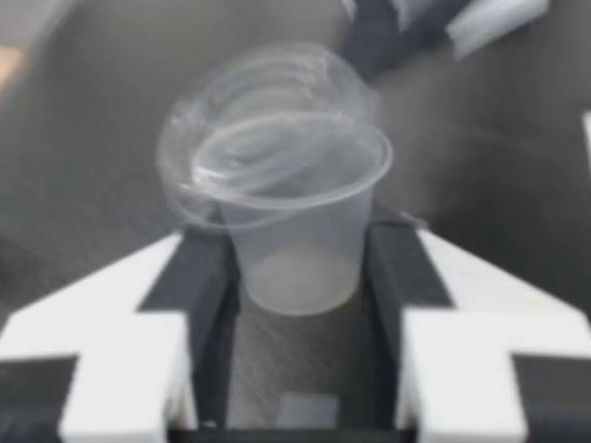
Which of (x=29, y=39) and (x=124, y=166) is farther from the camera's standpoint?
(x=29, y=39)

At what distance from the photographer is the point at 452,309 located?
71mm

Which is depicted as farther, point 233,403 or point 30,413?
point 233,403

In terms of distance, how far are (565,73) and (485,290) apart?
276 mm

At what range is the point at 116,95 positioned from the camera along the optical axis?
0.363 meters

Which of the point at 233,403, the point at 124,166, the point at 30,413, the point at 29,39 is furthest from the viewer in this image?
the point at 29,39

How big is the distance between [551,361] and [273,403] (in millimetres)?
165

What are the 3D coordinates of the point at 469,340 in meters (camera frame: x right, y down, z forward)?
(0.017, 0.012, 0.064)

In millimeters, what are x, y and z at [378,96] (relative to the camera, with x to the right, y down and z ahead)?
(42, -63, 326)

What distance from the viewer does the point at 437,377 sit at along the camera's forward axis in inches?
2.33

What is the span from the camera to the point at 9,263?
280mm

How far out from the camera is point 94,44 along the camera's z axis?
1.336 feet

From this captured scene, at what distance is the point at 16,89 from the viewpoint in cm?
38.3

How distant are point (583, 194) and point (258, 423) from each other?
0.157m

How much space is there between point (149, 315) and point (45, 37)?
40.5 cm

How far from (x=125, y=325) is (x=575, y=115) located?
0.901 ft

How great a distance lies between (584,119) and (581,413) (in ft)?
0.877

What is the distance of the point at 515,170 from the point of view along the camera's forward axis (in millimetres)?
276

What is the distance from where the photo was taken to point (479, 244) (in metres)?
0.251

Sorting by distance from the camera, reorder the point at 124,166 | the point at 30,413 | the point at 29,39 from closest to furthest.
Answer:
the point at 30,413 → the point at 124,166 → the point at 29,39

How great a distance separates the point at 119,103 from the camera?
0.357 meters

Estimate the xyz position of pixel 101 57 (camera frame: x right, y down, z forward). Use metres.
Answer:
(-0.118, -0.100, 0.395)

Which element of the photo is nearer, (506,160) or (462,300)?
(462,300)
